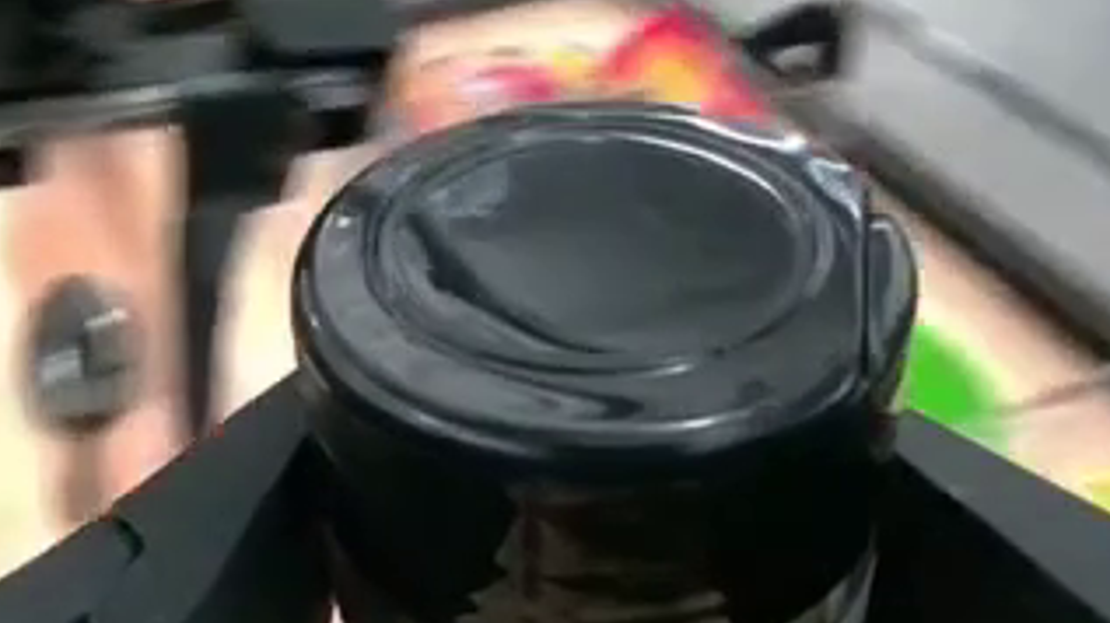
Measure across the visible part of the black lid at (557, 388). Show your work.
True span ≈ 3.9 cm
Opposite edges: (309, 388), (891, 388)
Span in pixels = 891 - 309 = 582 px
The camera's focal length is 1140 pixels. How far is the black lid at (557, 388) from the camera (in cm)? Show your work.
Depth = focal length * true span / span in pixels = 1140 * 3.9 / 582 = 7.6 cm
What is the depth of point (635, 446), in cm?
7.0
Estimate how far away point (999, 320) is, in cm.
49.1
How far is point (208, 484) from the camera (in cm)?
8.0
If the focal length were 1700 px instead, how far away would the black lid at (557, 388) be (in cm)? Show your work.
Depth = focal length * true span / span in pixels = 1700 * 3.9 / 582 = 11.4 cm
